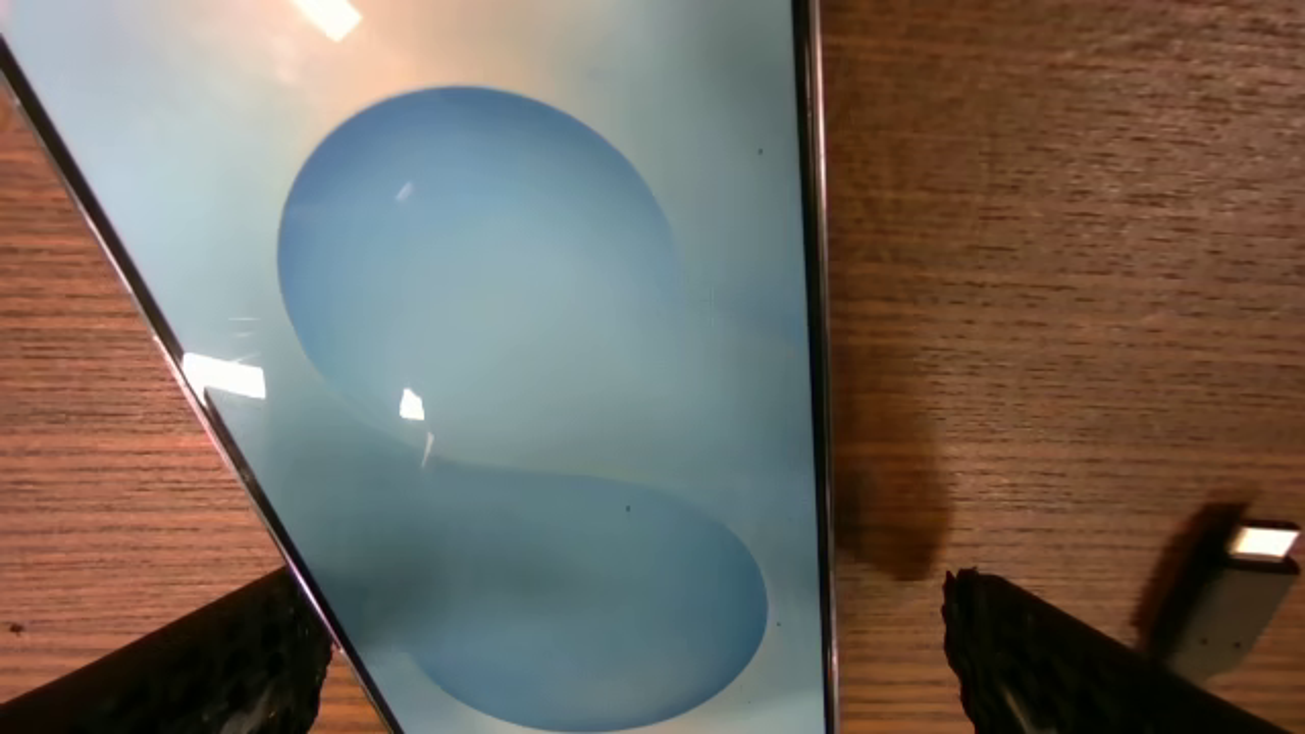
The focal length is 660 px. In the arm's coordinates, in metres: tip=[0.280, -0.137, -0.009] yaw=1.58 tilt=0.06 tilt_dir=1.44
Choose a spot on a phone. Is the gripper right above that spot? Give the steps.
Phone: at (455, 206)
Where the gripper would land: (646, 602)
Offset right in the picture ≈ -0.019 m
Offset up in the picture ≈ 0.057 m
Picture right, in the arm's axes = (cos(yaw), sin(yaw)) = (cos(1.58), sin(1.58)) = (-0.009, 1.000)
Picture up, in the arm's axes = (-sin(yaw), cos(yaw)) = (-1.000, -0.009)
Move = offset right · picture right + offset up · picture up = -0.019 · (-0.009, 1.000) + 0.057 · (-1.000, -0.009) = (-0.057, -0.020) m
New position = tip + move = (0.280, -0.137) + (-0.057, -0.020) = (0.223, -0.157) m
Length of the move = √((-0.057)² + (-0.020)²) = 0.060 m
Lined up (within 0.02 m)? 0.060 ≥ 0.02, so no
